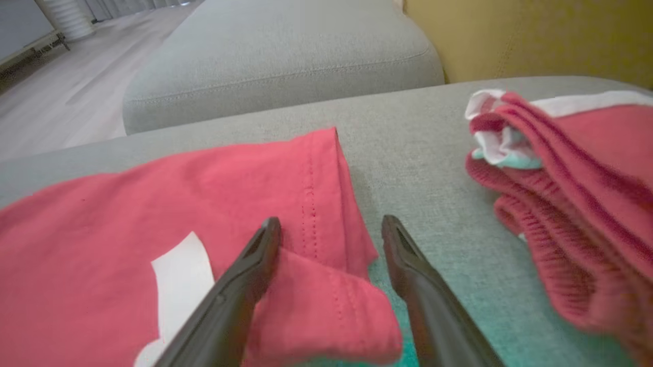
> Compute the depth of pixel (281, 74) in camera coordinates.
37.9 cm
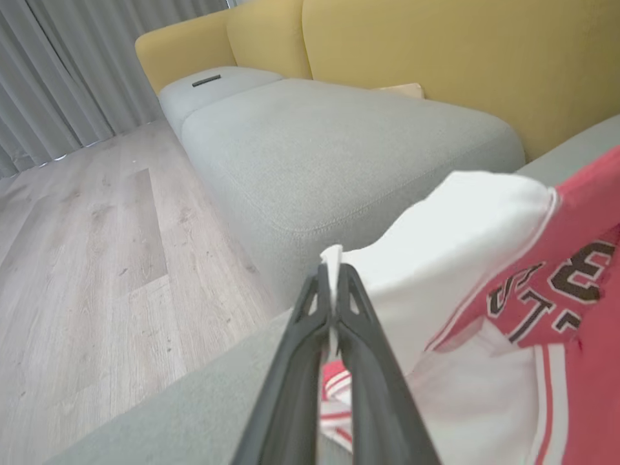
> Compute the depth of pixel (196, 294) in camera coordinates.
96.2 cm
